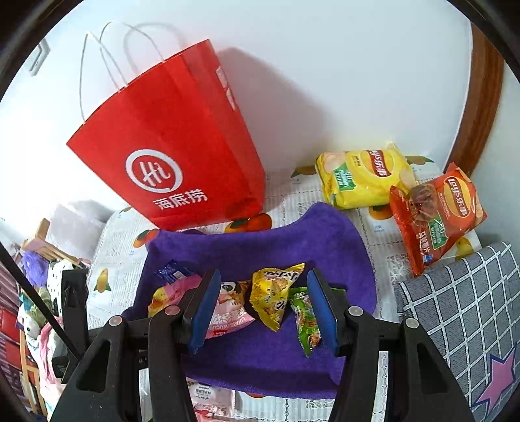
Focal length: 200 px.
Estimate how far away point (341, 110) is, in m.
0.278
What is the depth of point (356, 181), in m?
0.272
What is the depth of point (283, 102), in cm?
27.4
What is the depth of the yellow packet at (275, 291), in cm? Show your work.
True span ≈ 4.9 cm
Opposite edges: (250, 281), (289, 297)
Span in pixels = sqrt((289 - 250)^2 + (297 - 281)^2) = 42 px
Distance from the camera = focal length * true span / span in pixels = 200 * 4.9 / 42 = 23.3 cm
